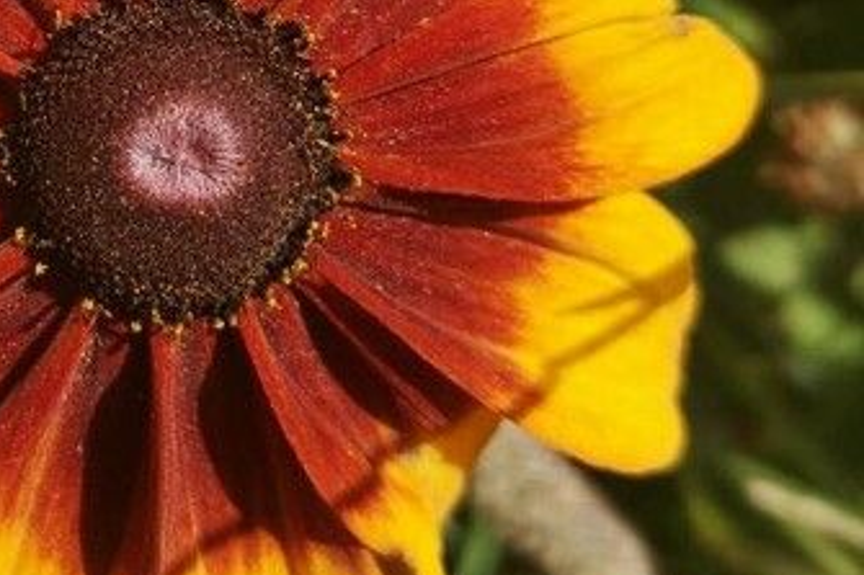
The flower disc florets sits 8.7 in from the camera.
In reality, the flower disc florets is 0.9 in wide.
